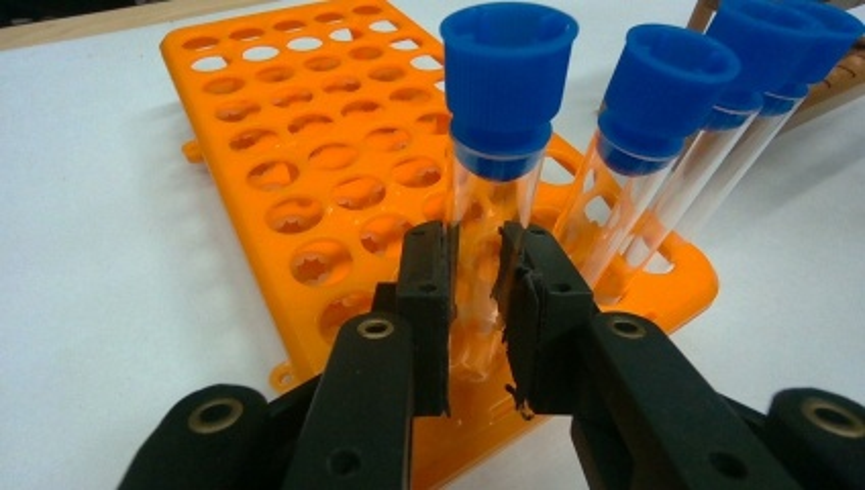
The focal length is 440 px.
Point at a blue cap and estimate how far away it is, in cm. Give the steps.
Position in the image: (676, 66)
Edges: (611, 85), (704, 119)
Size in pixels = sqrt((704 - 611)^2 + (119 - 85)^2) = 99 px
Actual size: about 1.3 cm
Distance = focal length * actual size / size in pixels = 440 * 1.3 / 99 = 5.8 cm
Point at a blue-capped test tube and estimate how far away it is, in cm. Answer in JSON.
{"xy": [506, 137], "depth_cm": 5.7}
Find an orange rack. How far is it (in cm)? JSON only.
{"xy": [311, 86], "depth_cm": 19.4}
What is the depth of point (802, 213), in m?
0.224
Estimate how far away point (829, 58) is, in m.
0.085
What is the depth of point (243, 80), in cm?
19.5
